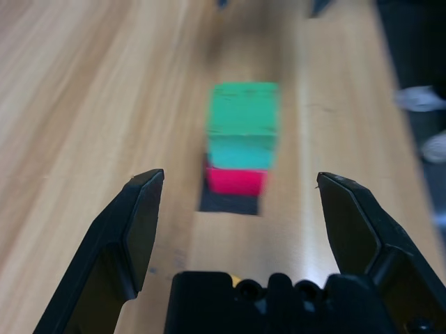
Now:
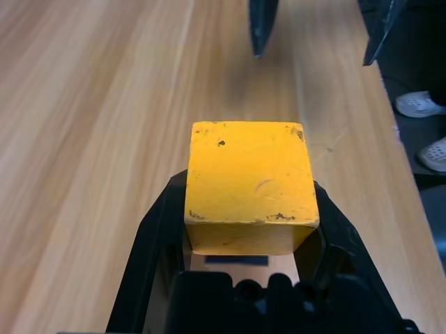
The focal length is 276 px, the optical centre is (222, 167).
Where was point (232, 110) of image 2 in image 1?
[231, 71]
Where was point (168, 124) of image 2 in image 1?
[167, 83]
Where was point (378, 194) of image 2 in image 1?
[374, 152]
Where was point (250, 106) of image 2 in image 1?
[250, 68]
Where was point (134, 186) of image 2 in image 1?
[130, 139]
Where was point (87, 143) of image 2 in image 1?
[84, 98]
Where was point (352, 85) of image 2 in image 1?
[354, 52]
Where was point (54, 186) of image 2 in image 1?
[48, 137]
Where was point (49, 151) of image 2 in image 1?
[45, 105]
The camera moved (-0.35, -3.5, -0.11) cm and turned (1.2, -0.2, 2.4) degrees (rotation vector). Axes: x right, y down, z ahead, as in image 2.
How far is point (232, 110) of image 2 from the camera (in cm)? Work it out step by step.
Same point in image 1: (231, 71)
Lens distortion: small
Corrected for the turn = (231, 71) rotated by (-1.2, 0.2, -2.4) degrees = (228, 77)
Disparity in y = 77 - 110 = -33 px
Pixels from centre = 77 - 167 = -90 px
Depth = (focal length · move down - pixels from centre · move ahead) / disparity = (276 · (-3.5) - (-90) · (-0.11)) / (-33) = (-966 - 9.9) / (-33) = -975.9 / (-33) = 29.6 cm
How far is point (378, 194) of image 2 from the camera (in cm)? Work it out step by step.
Same point in image 1: (374, 152)
Lens distortion: small
Corrected for the turn = (374, 152) rotated by (-1.2, 0.2, -2.4) degrees = (374, 151)
Disparity in y = 151 - 194 = -43 px
Pixels from centre = 151 - 167 = -16 px
Depth = (focal length · move down - pixels from centre · move ahead) / disparity = (276 · (-3.5) - (-16) · (-0.11)) / (-43) = (-966 - 1.76) / (-43) = -967.76 / (-43) = 22.5 cm
